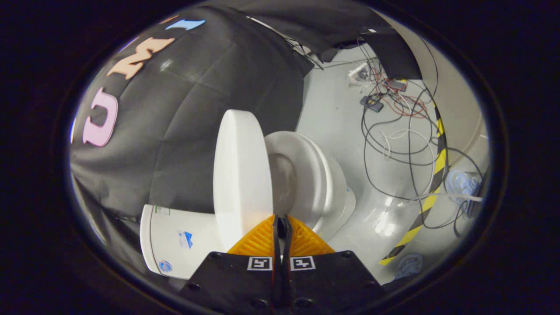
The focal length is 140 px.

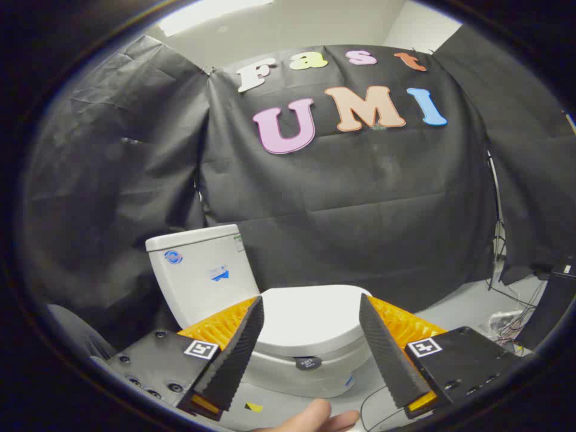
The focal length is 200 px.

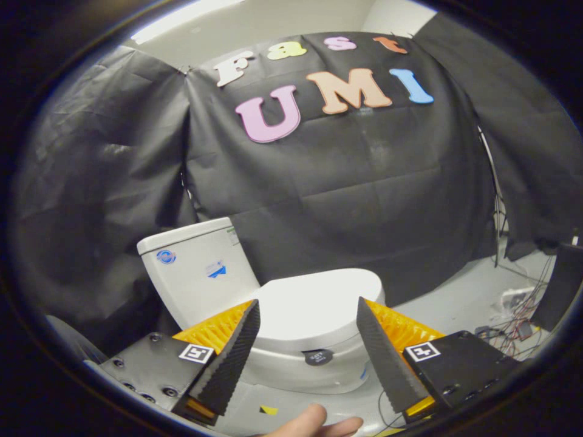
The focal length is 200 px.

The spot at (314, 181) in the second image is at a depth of 32 inches.
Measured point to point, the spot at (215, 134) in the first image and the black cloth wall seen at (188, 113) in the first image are 7 inches apart.
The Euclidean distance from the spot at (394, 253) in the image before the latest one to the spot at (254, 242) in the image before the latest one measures 25 inches.
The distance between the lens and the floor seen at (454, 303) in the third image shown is 23 inches.
